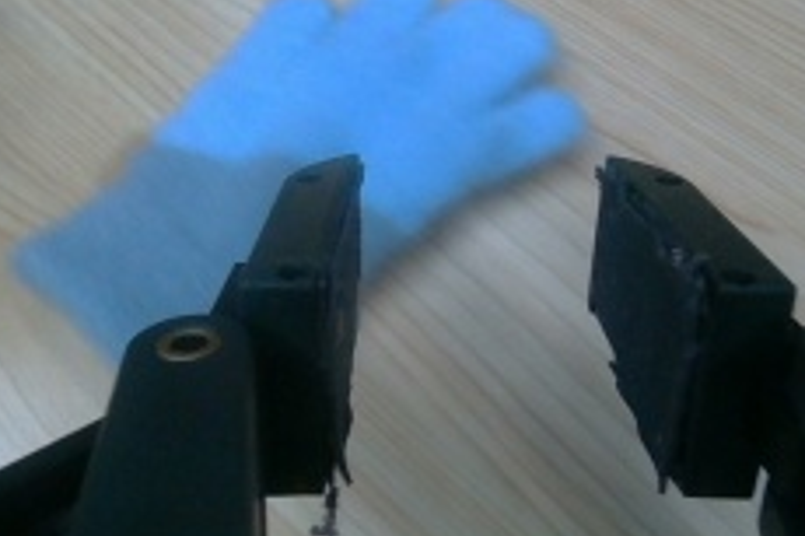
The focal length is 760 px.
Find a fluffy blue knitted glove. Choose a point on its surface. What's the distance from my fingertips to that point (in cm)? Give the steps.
Where the fingertips would meet: pixel (465, 232), depth ~ 11.2 cm
Fluffy blue knitted glove: pixel (397, 82), depth ~ 18.5 cm
Ahead = object depth - fingertip depth = 18.5 - 11.2 = 7.3 cm
Right of the fingertips ~ -1.1 cm
Down from the fingertips ~ -3.2 cm
Distance = sqrt(ahead**2 + right**2 + down**2) = sqrt(7.3**2 + (-1.1)**2 + (-3.2)**2) = 8.0 cm
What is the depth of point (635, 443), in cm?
15.4
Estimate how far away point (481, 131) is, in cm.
17.7
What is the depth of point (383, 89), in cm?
18.3
